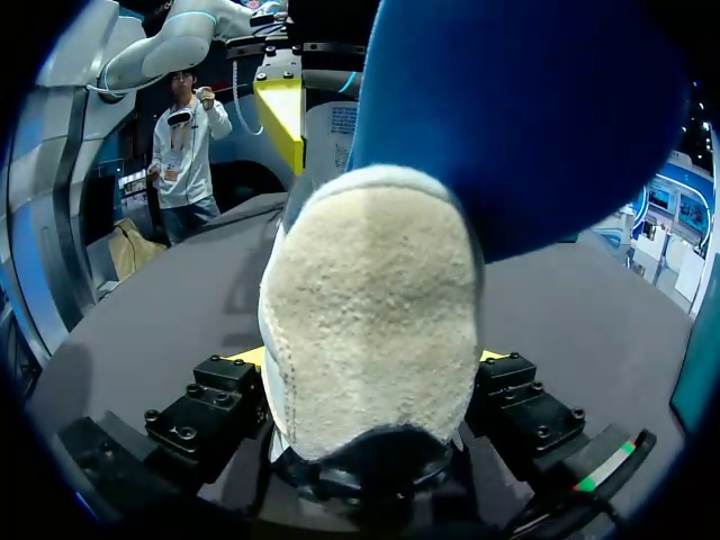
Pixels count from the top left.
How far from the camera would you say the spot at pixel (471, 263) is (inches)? approximately 1.9 inches
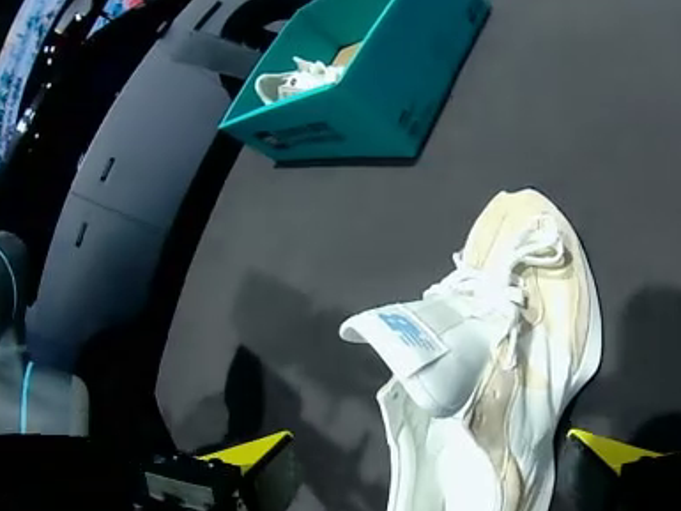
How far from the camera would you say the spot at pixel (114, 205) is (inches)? approximately 81.6 inches
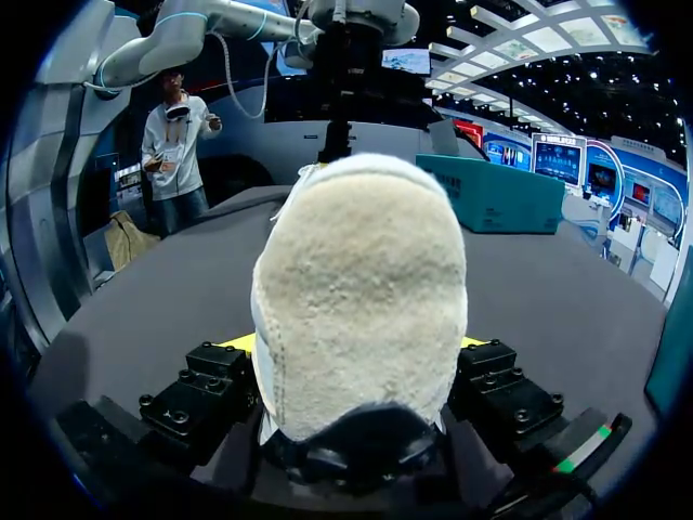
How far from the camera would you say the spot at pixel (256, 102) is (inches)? approximately 81.6 inches
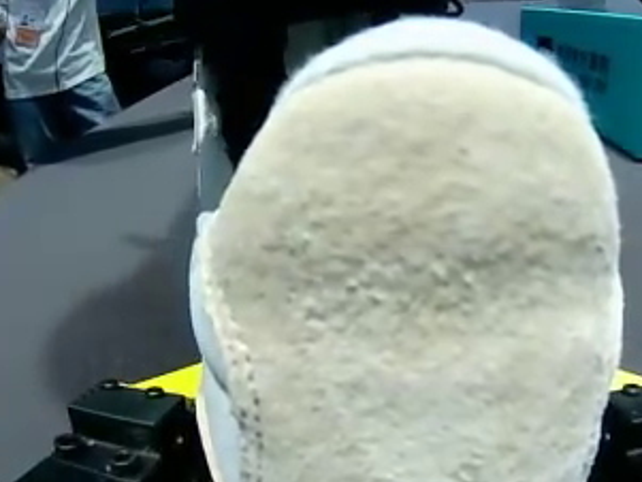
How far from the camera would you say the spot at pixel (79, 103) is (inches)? approximately 49.5 inches
